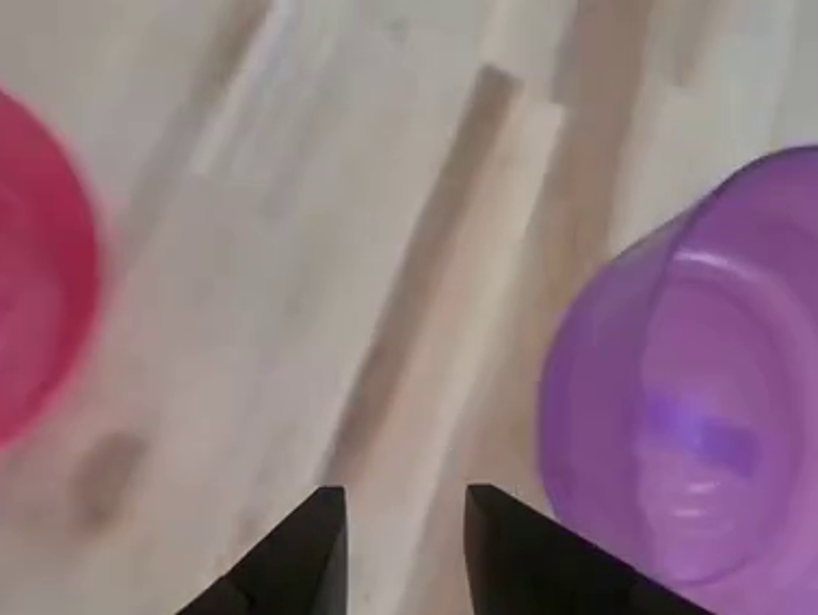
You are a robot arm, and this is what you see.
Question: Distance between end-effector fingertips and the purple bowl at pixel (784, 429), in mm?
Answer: approx. 128 mm

